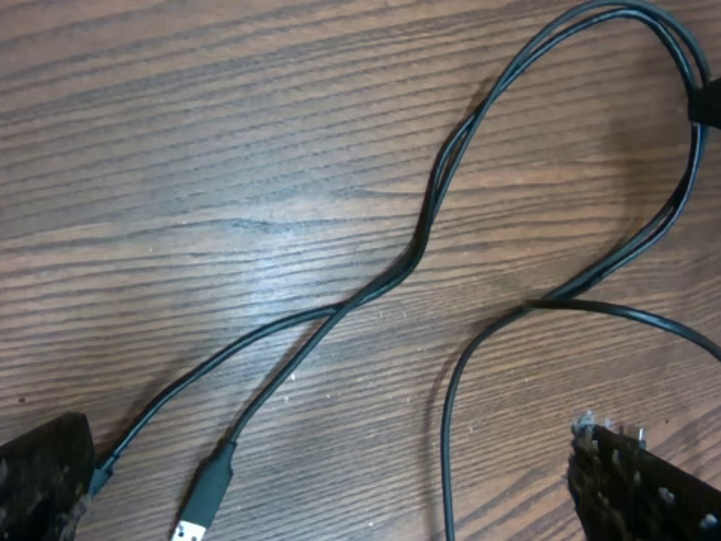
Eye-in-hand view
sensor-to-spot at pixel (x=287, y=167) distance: 24.0 cm
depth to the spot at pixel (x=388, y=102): 26.2 cm
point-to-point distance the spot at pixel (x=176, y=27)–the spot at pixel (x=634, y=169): 27.8 cm
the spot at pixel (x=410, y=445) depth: 24.3 cm
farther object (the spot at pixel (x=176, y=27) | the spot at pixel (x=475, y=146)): The spot at pixel (x=475, y=146)
